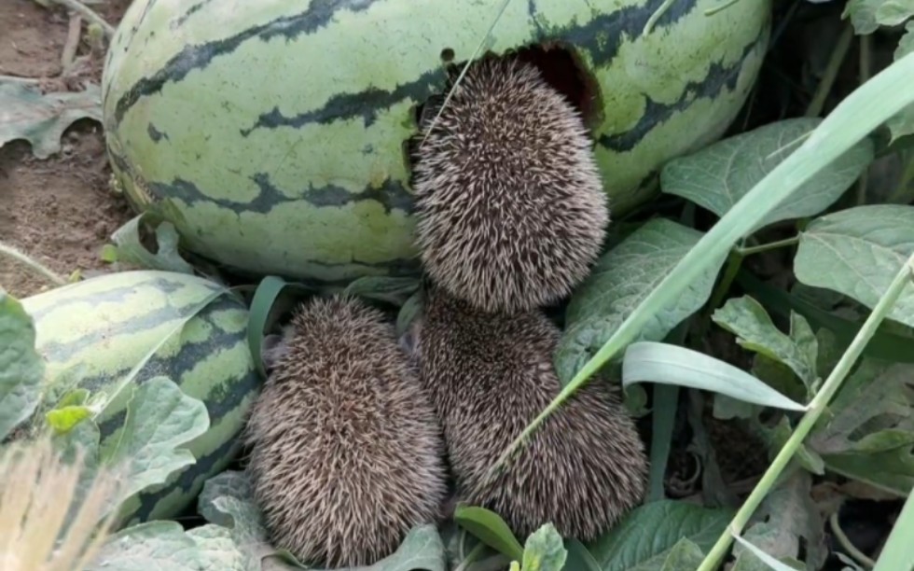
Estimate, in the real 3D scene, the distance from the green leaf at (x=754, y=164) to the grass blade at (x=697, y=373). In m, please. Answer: ~0.200 meters.
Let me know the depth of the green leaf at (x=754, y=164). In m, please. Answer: ~1.043 meters.
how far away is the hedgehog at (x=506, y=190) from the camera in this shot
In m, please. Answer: ~0.978 meters.
